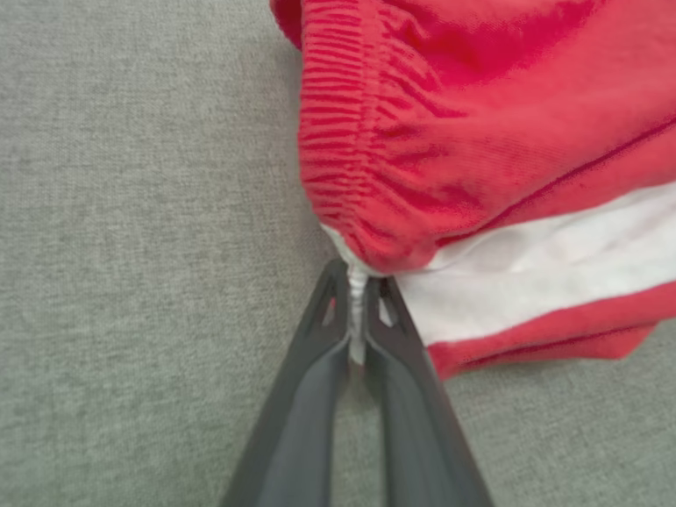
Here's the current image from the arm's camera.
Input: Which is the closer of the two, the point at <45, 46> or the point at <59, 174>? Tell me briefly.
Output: That's the point at <59, 174>.
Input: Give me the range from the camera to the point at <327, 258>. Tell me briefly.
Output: Roughly 11.9 cm from the viewpoint.
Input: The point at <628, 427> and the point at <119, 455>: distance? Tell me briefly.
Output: They're about 13.2 cm apart.
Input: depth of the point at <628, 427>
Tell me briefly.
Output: 12.0 cm from the camera.
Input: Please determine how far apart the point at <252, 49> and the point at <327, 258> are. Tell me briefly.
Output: 9.1 cm or so.
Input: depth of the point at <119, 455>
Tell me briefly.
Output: Approximately 8.6 cm.
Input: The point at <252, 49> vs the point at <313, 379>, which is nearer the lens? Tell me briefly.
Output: The point at <313, 379>.
